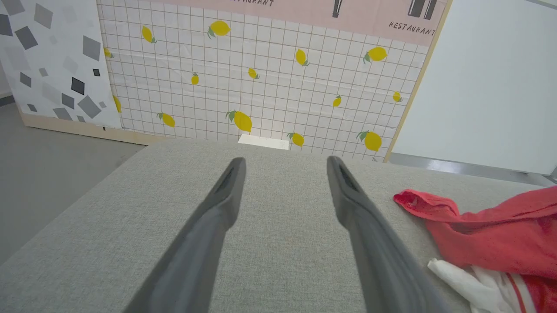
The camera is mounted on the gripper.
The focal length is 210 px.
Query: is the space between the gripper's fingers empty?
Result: yes, the fingers are open with nothing held between them.
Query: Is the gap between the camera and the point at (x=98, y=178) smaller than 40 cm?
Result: nope
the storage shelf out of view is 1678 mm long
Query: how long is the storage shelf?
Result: 1678 mm
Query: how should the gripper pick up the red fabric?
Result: pinch a loose fold or edge of it gently and lift slowly so it doesn't snag.
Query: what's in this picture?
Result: two dark gripper fingers reach over a mostly empty grey surface, with red and white fabric at the right and patterned panels standing at the back.
